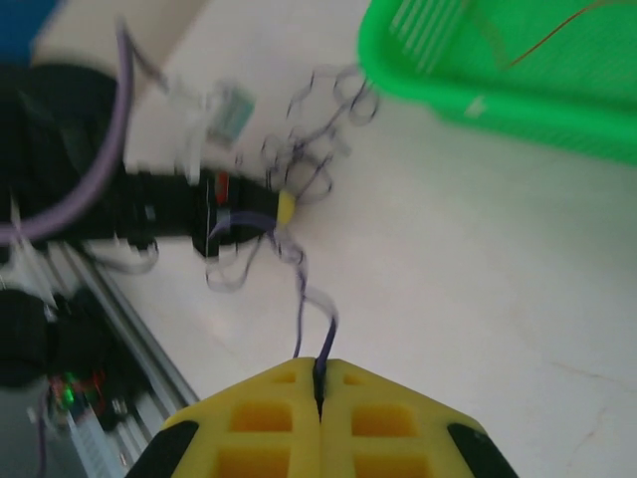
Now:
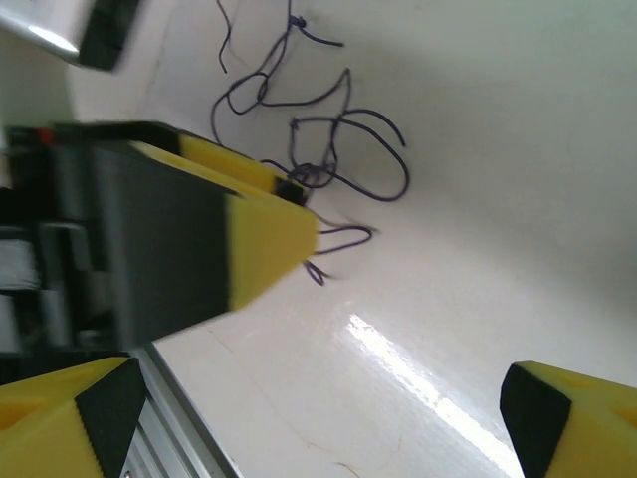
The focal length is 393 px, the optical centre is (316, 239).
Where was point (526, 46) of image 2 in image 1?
[425, 197]
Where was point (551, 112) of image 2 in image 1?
[434, 230]
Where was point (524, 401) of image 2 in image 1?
on the gripper
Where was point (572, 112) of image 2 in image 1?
[442, 231]
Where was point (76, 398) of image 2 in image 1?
on the gripper
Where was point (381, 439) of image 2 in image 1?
hidden
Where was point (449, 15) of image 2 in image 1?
[392, 174]
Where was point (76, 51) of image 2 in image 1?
moved
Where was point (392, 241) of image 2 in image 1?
[351, 286]
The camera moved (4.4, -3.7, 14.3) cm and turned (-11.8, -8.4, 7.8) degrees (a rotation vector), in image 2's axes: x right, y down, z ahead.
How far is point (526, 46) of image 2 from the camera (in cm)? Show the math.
Same point in image 1: (425, 197)
Lens distortion: small
Without the rotation = (425, 197) rotated by (11.8, 8.4, -7.8) degrees = (484, 87)
Disparity in x = 484 − 526 = -42 px
Pixels from centre = 484 − 316 = 168 px
Depth = (focal length × move right − pixels from centre × move ahead) ÷ disparity = (393 × 4.4 − 168 × 14.3) ÷ (-42) = (1729.2 − 2402.4) ÷ (-42) = -673.2 ÷ (-42) = 16.0 cm
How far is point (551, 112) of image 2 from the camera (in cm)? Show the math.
Same point in image 1: (434, 230)
Lens distortion: small
Without the rotation = (434, 230) rotated by (11.8, 8.4, -7.8) degrees = (497, 123)
Disparity in x = 497 − 551 = -54 px
Pixels from centre = 497 − 316 = 181 px
Depth = (focal length × move right − pixels from centre × move ahead) ÷ disparity = (393 × 4.4 − 181 × 14.3) ÷ (-54) = (1729.2 − 2588.3) ÷ (-54) = -859.1 ÷ (-54) = 15.9 cm
